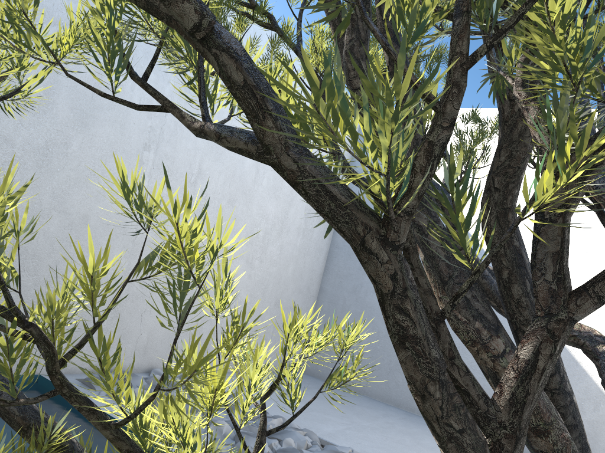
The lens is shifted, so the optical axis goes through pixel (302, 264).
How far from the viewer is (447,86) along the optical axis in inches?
7.9

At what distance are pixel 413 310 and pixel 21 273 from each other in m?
3.04

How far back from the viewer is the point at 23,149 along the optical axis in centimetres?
272

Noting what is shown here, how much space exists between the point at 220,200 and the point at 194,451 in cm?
370

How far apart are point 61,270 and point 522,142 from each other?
299 centimetres

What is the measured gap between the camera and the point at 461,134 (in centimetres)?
116

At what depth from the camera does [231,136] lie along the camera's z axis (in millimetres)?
235

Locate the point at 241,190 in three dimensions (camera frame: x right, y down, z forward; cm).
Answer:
(-47, -58, 410)

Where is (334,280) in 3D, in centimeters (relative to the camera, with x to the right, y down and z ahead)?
(31, 16, 518)

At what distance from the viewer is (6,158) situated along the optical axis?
2662 mm

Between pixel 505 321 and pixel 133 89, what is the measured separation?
3.25 meters

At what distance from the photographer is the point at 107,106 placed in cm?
305

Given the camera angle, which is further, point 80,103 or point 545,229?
point 80,103

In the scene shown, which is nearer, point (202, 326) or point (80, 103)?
point (80, 103)

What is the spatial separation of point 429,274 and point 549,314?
31cm

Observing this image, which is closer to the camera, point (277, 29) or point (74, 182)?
point (277, 29)

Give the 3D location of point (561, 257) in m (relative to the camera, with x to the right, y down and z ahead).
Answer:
(0.11, 0.00, 0.23)

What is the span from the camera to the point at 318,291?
17.2 ft

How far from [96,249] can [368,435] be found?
210 cm

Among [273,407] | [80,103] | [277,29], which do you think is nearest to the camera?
[277,29]

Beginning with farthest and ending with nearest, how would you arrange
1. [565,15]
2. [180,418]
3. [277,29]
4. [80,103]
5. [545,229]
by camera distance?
1. [80,103]
2. [277,29]
3. [180,418]
4. [545,229]
5. [565,15]

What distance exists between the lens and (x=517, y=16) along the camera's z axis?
183 mm

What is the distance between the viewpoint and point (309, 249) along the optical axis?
4993mm
